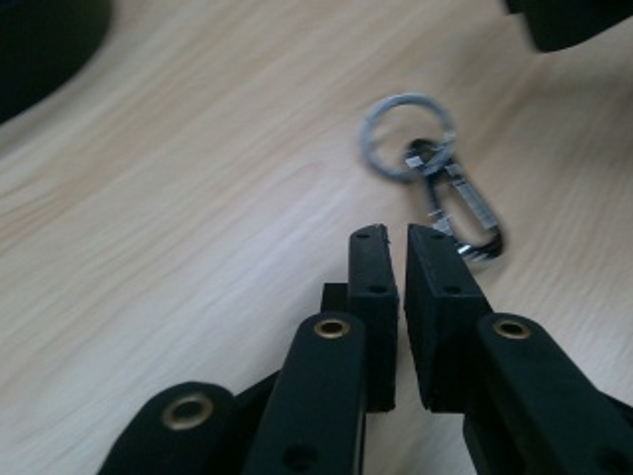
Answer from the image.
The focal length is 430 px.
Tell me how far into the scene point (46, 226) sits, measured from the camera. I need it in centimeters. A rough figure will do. 13 cm.
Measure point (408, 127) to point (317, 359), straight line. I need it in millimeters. 114 mm.
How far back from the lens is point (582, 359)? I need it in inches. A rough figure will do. 4 in.
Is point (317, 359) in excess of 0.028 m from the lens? Yes.
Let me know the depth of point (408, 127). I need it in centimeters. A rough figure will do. 15 cm.
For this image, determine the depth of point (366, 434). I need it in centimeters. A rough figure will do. 10 cm.
